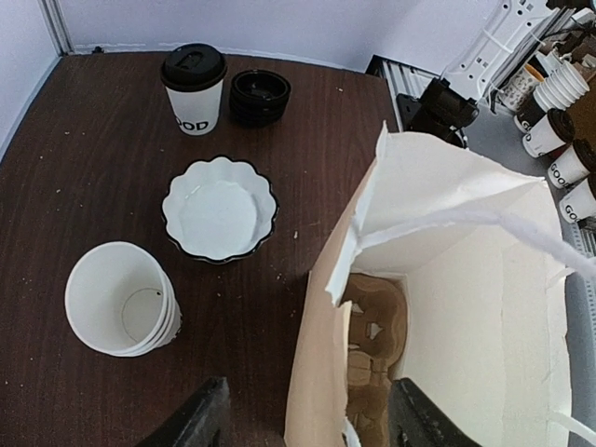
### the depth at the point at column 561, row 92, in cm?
Roughly 48.8 cm.

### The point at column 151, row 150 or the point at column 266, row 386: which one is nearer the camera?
The point at column 266, row 386.

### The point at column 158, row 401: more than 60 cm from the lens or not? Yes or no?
no

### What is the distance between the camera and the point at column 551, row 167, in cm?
The camera is 59.3 cm from the point at column 551, row 167.

